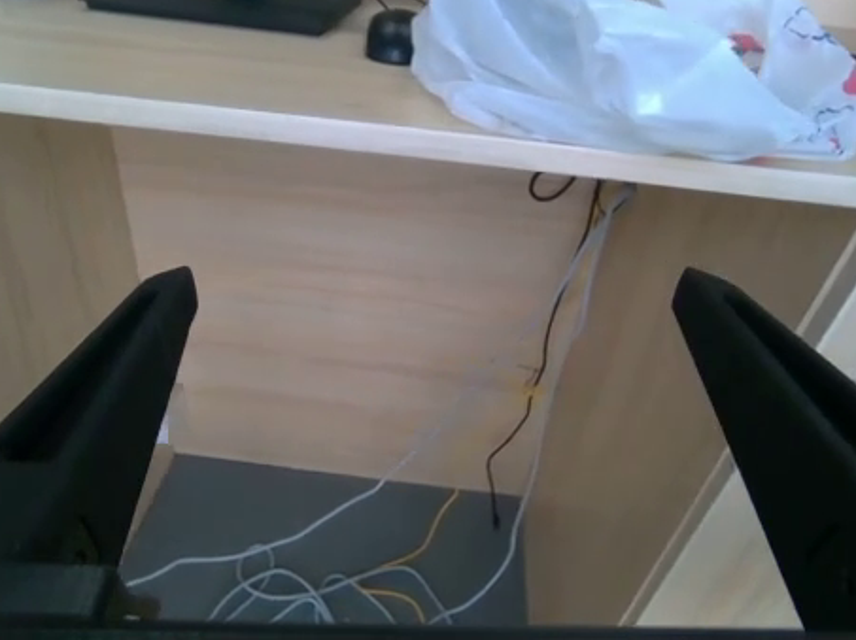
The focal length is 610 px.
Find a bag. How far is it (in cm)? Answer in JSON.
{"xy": [711, 76], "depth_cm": 26.3}
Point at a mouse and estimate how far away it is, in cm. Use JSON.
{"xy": [388, 36], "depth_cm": 47.2}
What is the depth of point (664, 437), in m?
0.637
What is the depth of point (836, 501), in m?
0.084
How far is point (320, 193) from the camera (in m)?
0.922
